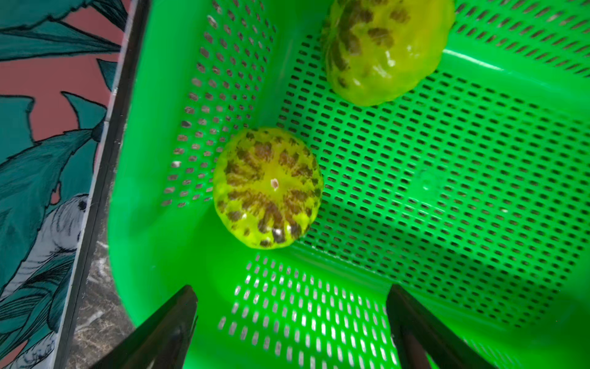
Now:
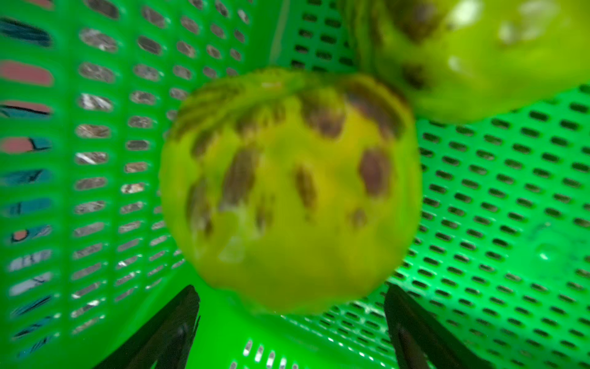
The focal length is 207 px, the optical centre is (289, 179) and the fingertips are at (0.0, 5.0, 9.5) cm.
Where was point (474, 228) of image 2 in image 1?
[391, 173]
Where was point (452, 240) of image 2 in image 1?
[380, 180]
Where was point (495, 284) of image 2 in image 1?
[403, 206]
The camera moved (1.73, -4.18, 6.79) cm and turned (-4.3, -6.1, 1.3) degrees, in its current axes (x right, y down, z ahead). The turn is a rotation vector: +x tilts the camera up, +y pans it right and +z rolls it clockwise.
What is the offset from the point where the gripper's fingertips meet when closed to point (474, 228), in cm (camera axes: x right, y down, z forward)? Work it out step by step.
In image 1: (391, 173)
Lens distortion: small
Corrected for the turn = (391, 173) rotated by (4.3, 6.1, -1.3) degrees = (420, 154)
Disparity in y = 154 - 228 = -74 px
Pixels from centre = 154 - 179 = -25 px
Depth = (focal length · move down - pixels from centre · move ahead) / disparity = (207 · (-4.18) - (-25) · 6.79) / (-74) = (-865.26 - (-169.75)) / (-74) = -695.51 / (-74) = 9.4 cm
Right of the camera = (x - centre x) · depth / focal length = (474 - 289) · 9.4 / 207 = 8.4 cm
Down from the camera = (y - centre y) · depth / focal length = (228 - 179) · 9.4 / 207 = 2.2 cm
Offset = (right, down, depth) - fingertips = (8.4, 2.2, 9.4) - (0.0, 5.0, 9.5) = (8.4, -2.8, -0.1) cm
Between the fingers? no
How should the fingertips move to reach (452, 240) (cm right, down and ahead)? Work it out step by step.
In image 1: (380, 180)
Lens distortion: small
Corrected for the turn = (380, 180) rotated by (4.3, 6.1, -1.3) degrees = (408, 162)
Disparity in y = 162 - 240 = -78 px
Pixels from centre = 162 - 179 = -17 px
Depth = (focal length · move down - pixels from centre · move ahead) / disparity = (207 · (-4.18) - (-17) · 6.79) / (-78) = (-865.26 - (-115.43)) / (-78) = -749.83 / (-78) = 9.6 cm
Right of the camera = (x - centre x) · depth / focal length = (452 - 289) · 9.6 / 207 = 7.6 cm
Down from the camera = (y - centre y) · depth / focal length = (240 - 179) · 9.6 / 207 = 2.8 cm
Offset = (right, down, depth) - fingertips = (7.6, 2.8, 9.6) - (0.0, 5.0, 9.5) = (7.6, -2.2, 0.1) cm
Between the fingers? no
